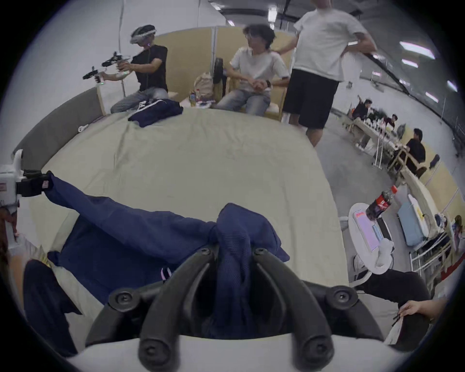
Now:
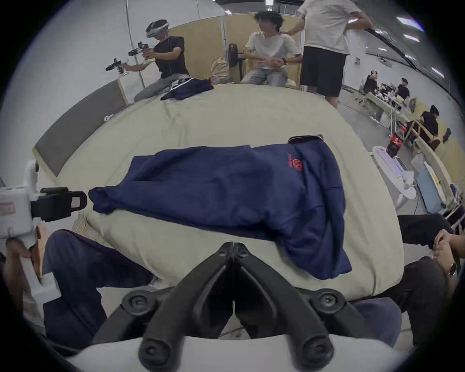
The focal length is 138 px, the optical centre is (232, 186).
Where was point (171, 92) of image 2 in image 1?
[137, 114]
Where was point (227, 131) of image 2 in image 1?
[158, 197]
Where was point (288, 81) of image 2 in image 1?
[270, 106]
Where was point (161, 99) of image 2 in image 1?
[128, 119]
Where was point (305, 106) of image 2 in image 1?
[274, 149]
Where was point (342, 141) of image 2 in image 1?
[306, 215]
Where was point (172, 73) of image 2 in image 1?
[149, 86]
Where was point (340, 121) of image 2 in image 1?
[315, 173]
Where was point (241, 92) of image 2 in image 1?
[205, 124]
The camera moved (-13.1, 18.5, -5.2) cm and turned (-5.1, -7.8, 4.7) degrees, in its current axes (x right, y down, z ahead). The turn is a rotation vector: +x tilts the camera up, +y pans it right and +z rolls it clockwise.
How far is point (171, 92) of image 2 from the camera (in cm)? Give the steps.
Match in image 1: (137, 114)
Lens distortion: too large to triangulate
Estimated depth ~ 76.8 cm
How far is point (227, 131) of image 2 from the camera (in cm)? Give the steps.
Match in image 1: (158, 197)
Lens distortion: too large to triangulate
Estimated depth ~ 40.7 cm
